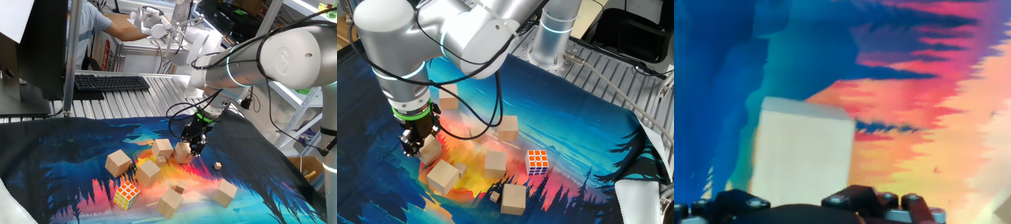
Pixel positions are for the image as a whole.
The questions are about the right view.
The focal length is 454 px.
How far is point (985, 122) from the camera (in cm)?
36.1
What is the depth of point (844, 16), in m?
0.344
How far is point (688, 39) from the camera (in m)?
0.342
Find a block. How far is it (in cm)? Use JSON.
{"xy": [802, 153], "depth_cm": 29.9}
